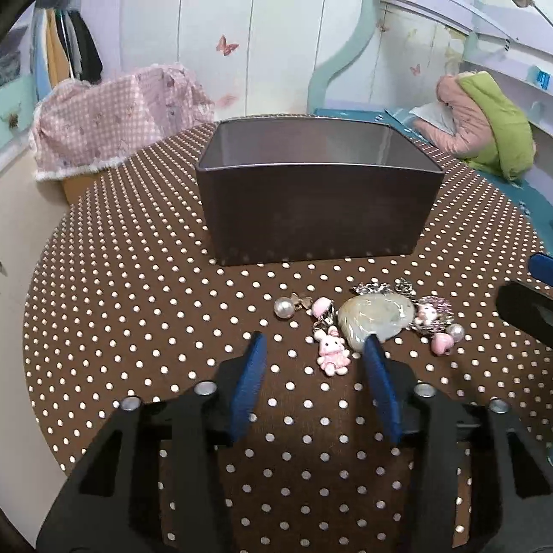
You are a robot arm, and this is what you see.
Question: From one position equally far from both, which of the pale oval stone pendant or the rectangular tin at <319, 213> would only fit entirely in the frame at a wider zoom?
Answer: the rectangular tin

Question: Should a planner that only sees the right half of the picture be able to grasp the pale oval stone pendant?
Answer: yes

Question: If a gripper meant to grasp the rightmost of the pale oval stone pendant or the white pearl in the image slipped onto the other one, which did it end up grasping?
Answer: the white pearl

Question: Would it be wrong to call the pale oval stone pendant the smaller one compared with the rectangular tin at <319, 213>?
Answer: no

